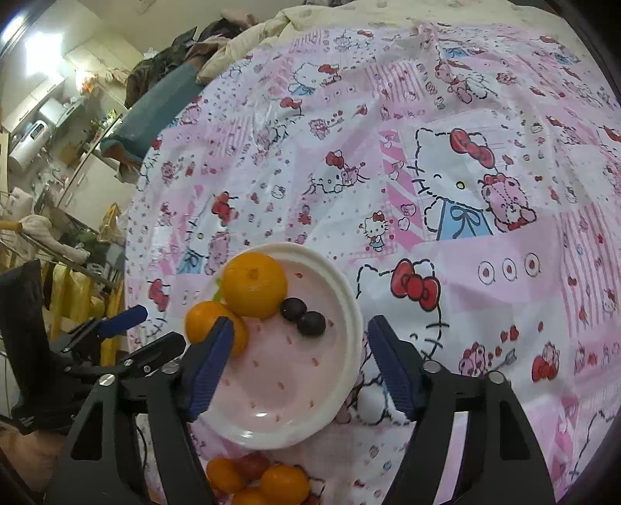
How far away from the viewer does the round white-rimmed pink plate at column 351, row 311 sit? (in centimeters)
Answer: ~17.7 cm
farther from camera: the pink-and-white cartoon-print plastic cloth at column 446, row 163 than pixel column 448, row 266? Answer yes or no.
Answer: yes
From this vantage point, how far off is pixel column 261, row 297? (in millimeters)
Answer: ~204 mm
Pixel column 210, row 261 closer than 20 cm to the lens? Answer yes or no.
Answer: no
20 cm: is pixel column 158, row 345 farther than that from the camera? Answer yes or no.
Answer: no
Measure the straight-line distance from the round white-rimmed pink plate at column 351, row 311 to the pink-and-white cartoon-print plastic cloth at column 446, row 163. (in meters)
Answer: ~0.169 m
